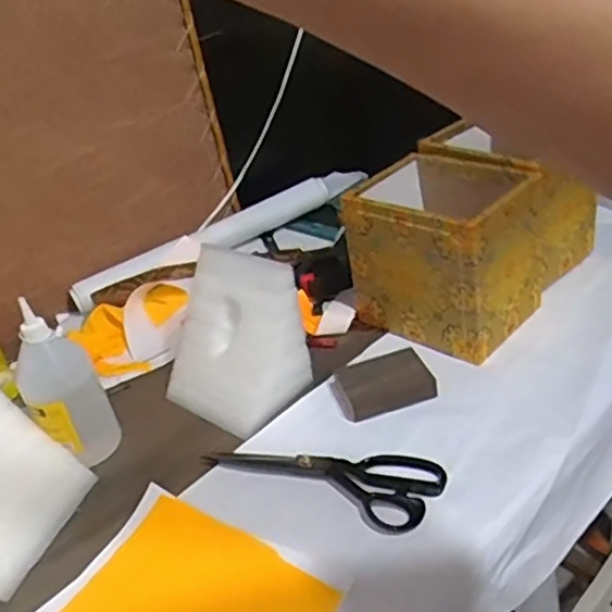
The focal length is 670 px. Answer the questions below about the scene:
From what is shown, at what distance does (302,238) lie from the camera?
1.12m

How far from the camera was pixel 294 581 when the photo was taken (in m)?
0.57

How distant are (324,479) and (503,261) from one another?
0.31 metres

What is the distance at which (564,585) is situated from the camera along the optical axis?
1291mm

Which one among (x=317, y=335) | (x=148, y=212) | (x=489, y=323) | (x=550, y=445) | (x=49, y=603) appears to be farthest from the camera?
(x=148, y=212)

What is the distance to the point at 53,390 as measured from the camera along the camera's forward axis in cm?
69.3

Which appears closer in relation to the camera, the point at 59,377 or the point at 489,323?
the point at 59,377

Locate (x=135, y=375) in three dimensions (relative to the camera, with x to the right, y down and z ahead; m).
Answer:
(-0.220, 0.090, 0.871)

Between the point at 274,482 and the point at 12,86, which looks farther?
the point at 12,86

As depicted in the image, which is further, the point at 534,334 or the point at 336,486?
the point at 534,334

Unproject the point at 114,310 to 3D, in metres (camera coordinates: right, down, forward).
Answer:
(-0.275, 0.006, 0.969)

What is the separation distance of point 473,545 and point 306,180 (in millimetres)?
730

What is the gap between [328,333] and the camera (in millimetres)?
873

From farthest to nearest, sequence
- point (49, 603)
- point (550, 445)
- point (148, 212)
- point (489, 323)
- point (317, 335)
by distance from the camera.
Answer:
point (148, 212), point (317, 335), point (489, 323), point (550, 445), point (49, 603)

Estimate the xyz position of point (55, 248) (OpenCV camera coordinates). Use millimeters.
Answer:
(-374, -86, 1006)

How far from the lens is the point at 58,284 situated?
101.7 centimetres

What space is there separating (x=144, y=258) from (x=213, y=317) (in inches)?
12.10

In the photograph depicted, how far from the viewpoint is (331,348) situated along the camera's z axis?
0.85m

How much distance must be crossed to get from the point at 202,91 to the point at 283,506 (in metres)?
0.70

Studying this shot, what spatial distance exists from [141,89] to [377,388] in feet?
1.99

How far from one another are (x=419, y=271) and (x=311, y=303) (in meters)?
0.21

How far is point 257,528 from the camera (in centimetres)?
64.2

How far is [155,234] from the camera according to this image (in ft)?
3.54
